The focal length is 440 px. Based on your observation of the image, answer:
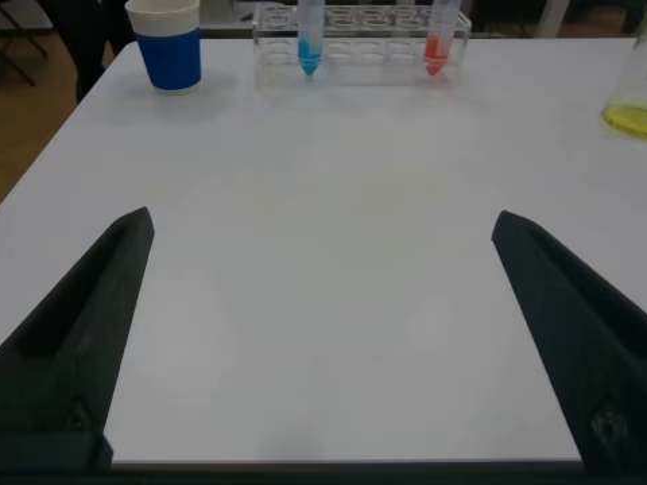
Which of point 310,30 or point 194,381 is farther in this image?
point 310,30

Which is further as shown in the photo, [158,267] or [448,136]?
[448,136]

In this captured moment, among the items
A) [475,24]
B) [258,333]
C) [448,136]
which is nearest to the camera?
[258,333]

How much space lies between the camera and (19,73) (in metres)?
2.110

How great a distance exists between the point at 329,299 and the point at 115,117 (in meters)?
0.324

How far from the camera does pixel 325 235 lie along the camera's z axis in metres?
0.329

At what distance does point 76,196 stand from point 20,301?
111 mm

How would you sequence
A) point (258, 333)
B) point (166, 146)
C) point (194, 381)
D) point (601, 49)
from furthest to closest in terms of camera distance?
point (601, 49)
point (166, 146)
point (258, 333)
point (194, 381)

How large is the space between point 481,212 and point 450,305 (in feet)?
0.347

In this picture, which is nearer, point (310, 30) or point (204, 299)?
point (204, 299)

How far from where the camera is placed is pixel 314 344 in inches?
10.24

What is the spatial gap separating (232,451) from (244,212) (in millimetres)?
185

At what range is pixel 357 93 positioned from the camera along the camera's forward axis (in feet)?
1.657

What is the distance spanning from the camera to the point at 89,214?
332 mm

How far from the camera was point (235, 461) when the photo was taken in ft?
0.686

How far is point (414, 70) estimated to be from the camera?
525mm

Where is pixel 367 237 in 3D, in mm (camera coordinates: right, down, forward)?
(32, -3, 331)

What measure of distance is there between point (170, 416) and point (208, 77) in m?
0.423

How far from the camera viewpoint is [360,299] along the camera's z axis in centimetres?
28.6

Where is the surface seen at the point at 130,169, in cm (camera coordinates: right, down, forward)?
(-17.4, -6.6, 37.9)

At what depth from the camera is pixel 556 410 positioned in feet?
0.786

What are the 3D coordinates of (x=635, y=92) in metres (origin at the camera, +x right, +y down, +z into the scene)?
(0.295, -0.143, 0.434)

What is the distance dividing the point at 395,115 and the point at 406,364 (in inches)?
11.81
